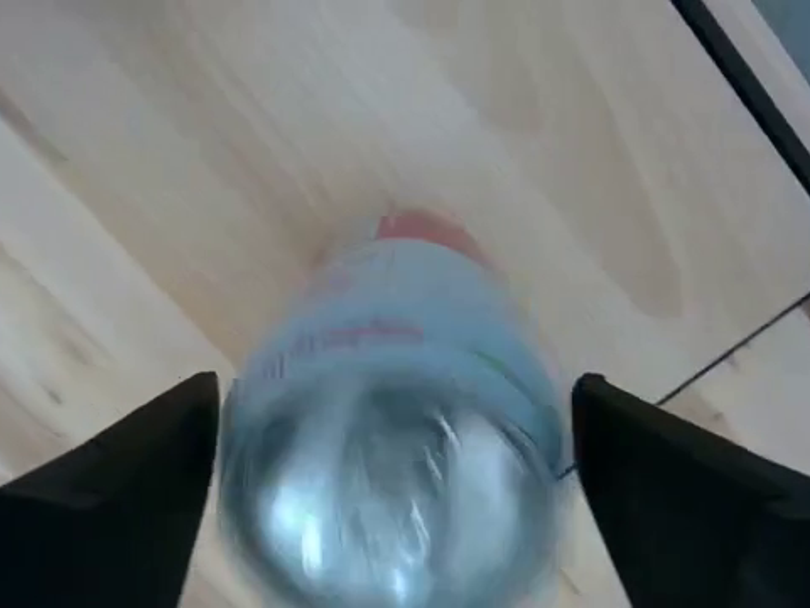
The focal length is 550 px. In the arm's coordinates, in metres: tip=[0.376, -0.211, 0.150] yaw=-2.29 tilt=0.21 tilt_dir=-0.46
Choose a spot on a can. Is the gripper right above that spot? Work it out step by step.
Can: pixel (392, 429)
Going straight down, the gripper lands at: (401, 398)
Error right in the picture: about -0.002 m
Error up in the picture: about -0.001 m
Picture right, in the arm's axes = (cos(yaw), sin(yaw)) = (cos(-2.29), sin(-2.29)) = (-0.659, -0.752)
Picture up, in the arm's axes = (-sin(yaw), cos(yaw)) = (0.752, -0.659)
Move = error right * picture right + error up * picture up = -0.002 * (-0.659, -0.752) + (-0.001) * (0.752, -0.659) = (0.001, 0.002) m
Target = tip + move = (0.376, -0.211) + (0.001, 0.002) = (0.377, -0.209) m
Distance to move = sqrt(0.001^2 + 0.002^2) = 0.002 m
Lined up (within 0.02 m)? 0.002 < 0.02, so yes
